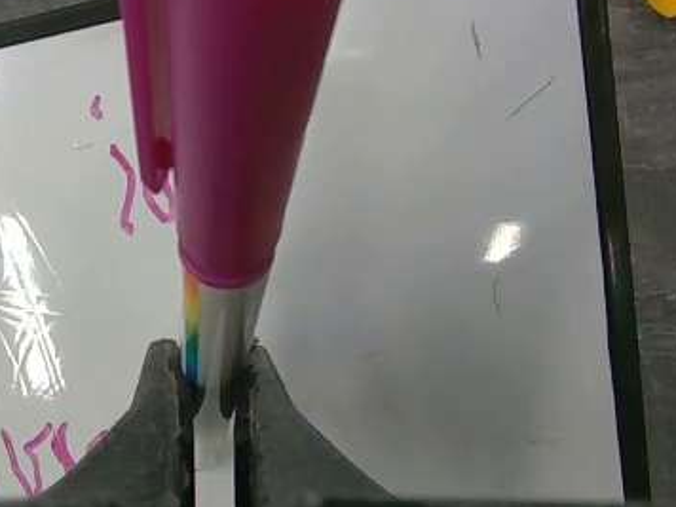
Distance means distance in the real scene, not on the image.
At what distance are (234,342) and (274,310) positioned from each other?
8.0 centimetres

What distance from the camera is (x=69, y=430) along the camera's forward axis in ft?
0.621

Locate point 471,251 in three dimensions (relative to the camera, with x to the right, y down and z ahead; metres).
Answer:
(0.030, 0.000, 0.178)

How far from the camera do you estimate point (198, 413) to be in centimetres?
13.4

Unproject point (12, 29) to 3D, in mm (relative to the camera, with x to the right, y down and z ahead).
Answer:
(-78, -54, 170)

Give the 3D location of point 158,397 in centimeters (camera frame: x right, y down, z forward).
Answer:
(-2.8, 2.2, 11.2)

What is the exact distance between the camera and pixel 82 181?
0.576 ft

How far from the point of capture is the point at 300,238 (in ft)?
0.582

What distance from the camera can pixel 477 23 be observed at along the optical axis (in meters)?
0.168

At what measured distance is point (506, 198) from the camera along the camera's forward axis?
176mm

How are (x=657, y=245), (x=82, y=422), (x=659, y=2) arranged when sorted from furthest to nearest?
(x=659, y=2) > (x=657, y=245) > (x=82, y=422)

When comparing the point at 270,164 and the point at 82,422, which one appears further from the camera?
the point at 82,422

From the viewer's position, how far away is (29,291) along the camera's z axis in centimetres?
18.2

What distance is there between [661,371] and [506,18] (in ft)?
0.472

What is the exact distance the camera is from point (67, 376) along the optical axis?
18.6 centimetres

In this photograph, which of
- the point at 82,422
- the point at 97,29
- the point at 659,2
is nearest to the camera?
the point at 97,29

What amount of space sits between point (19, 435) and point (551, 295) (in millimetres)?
141

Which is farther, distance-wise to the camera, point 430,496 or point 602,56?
point 430,496

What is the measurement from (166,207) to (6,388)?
0.068 meters

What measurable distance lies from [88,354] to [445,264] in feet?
0.301

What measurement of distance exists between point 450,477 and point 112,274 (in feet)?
0.319

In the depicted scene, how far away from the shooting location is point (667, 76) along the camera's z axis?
0.300 metres

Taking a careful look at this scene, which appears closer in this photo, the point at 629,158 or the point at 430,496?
the point at 430,496
